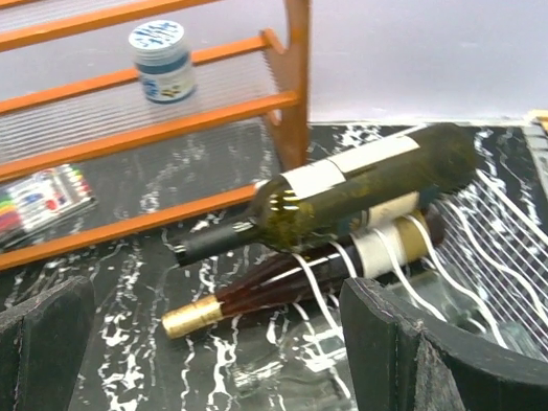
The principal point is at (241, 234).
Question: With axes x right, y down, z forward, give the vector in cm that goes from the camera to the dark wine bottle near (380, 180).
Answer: (12.2, -4.8, 40.0)

